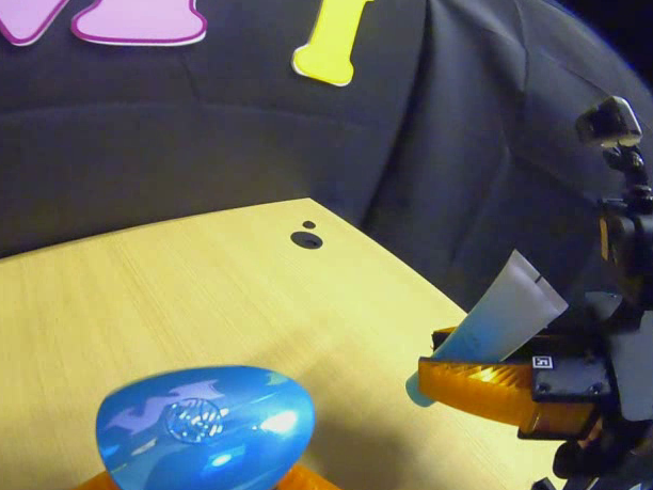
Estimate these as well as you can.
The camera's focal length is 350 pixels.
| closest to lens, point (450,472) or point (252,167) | point (450,472) |
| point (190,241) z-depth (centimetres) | 48 |
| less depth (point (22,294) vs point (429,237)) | point (22,294) |
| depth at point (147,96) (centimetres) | 34 |
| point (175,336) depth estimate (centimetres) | 32 |
